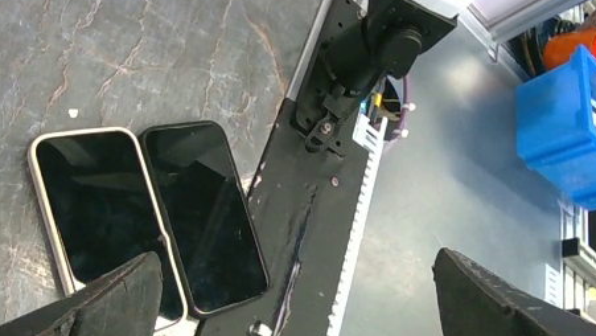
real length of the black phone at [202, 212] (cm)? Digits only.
14.7
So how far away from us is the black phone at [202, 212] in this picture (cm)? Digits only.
40.0
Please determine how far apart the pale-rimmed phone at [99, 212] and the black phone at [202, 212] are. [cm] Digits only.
7.8
